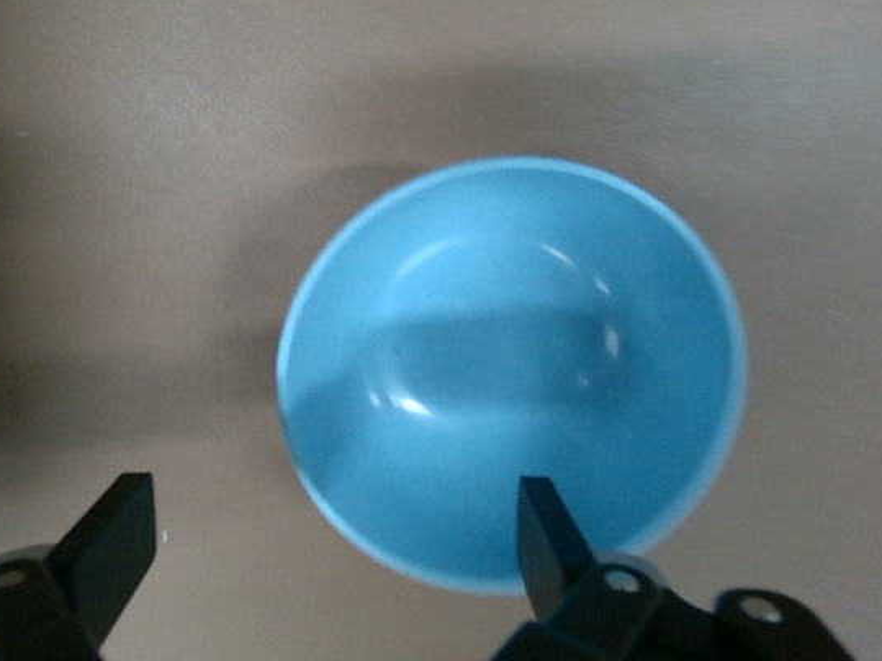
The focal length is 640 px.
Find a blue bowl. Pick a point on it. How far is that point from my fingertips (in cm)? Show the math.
Where the fingertips would meet: at (335, 515), depth ≈ 16.4 cm
Blue bowl: at (517, 318), depth ≈ 21.6 cm
Forward = object depth − fingertip depth = 21.6 − 16.4 = 5.2 cm
Right of the fingertips ≈ 5.9 cm
Down from the fingertips ≈ -4.8 cm
Distance = √(forward² + right² + down²) = √(5.2² + 5.9² + (-4.8)²) = 9.2 cm
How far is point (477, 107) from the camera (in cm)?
20.9
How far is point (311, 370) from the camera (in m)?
0.195
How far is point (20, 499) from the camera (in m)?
0.241
